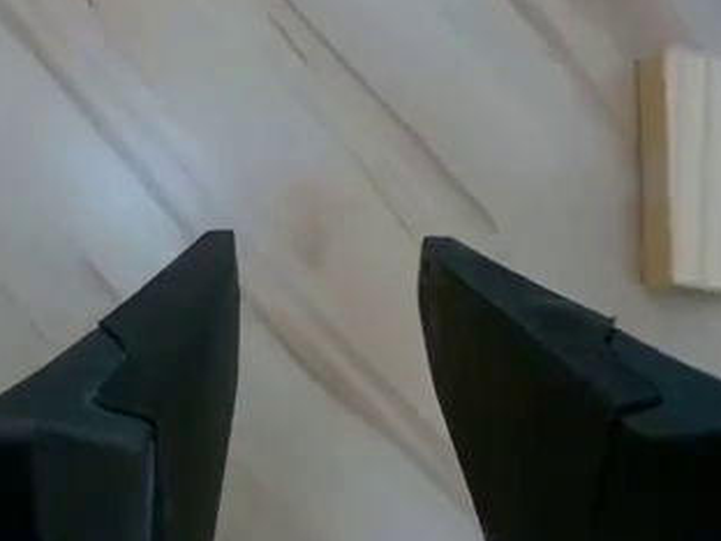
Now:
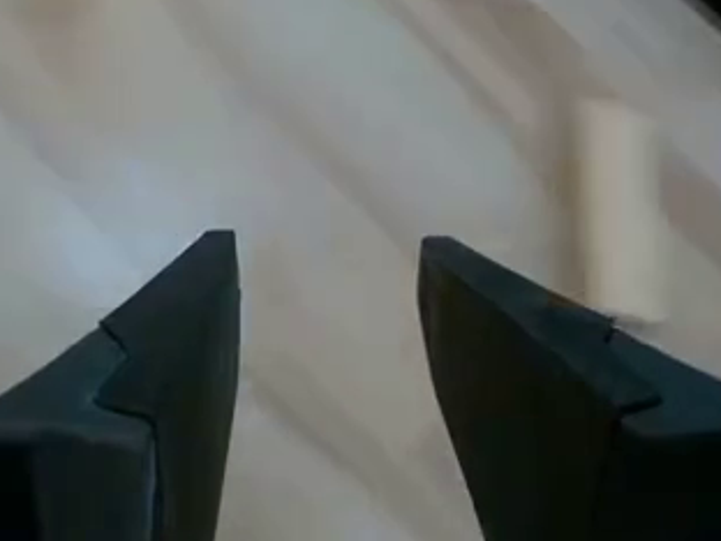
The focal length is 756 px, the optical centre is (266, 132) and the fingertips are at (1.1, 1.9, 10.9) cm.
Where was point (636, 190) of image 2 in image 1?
[715, 149]
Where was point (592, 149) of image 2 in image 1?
[669, 101]
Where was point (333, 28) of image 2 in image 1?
out of view
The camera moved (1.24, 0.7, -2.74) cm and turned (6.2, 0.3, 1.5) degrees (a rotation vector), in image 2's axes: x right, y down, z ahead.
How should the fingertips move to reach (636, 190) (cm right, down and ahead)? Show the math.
Match in image 1: (715, 149)
Lens distortion: small
With the camera's turn undone = (715, 149) rotated by (-6.2, -0.3, -1.5) degrees = (714, 219)
Disparity in x = 714 − 636 = 78 px
Pixels from centre = 714 − 266 = 448 px
Depth = (focal length × move right − pixels from centre × move ahead) ÷ disparity = (756 × 1.24 − 448 × (-2.74)) ÷ 78 = (937.44 − (-1227.52)) ÷ 78 = 2164.96 ÷ 78 = 27.8 cm
Right of the camera = (x − centre x) × depth ÷ focal length = (636 − 266) × 27.8 ÷ 756 = 13.6 cm
Down from the camera = (y − centre y) × depth ÷ focal length = (190 − 132) × 27.8 ÷ 756 = 2.1 cm
Offset = (right, down, depth) − fingertips = (13.6, 2.1, 27.8) − (1.1, 1.9, 10.9) = (12.5, 0.2, 16.9) cm
Would the fingertips close on that exact spot? no
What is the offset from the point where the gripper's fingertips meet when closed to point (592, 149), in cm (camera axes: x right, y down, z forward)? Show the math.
Match in image 1: (669, 101)
Lens distortion: small
With the camera's turn undone = (669, 101) rotated by (-6.2, -0.3, -1.5) degrees = (664, 172)
Disparity in x = 664 − 592 = 72 px
Pixels from centre = 664 − 266 = 398 px
Depth = (focal length × move right − pixels from centre × move ahead) ÷ disparity = (756 × 1.24 − 398 × (-2.74)) ÷ 72 = (937.44 − (-1090.52)) ÷ 72 = 2027.96 ÷ 72 = 28.2 cm
Right of the camera = (x − centre x) × depth ÷ focal length = (592 − 266) × 28.2 ÷ 756 = 12.2 cm
Down from the camera = (y − centre y) × depth ÷ focal length = (149 − 132) × 28.2 ÷ 756 = 0.6 cm
Offset = (right, down, depth) − fingertips = (12.2, 0.6, 28.2) − (1.1, 1.9, 10.9) = (11.1, -1.3, 17.3) cm
Would the fingertips close on that exact spot? no
